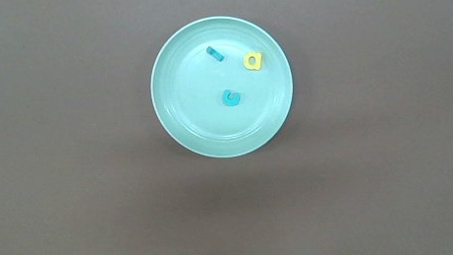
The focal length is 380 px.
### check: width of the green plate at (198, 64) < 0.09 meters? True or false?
False

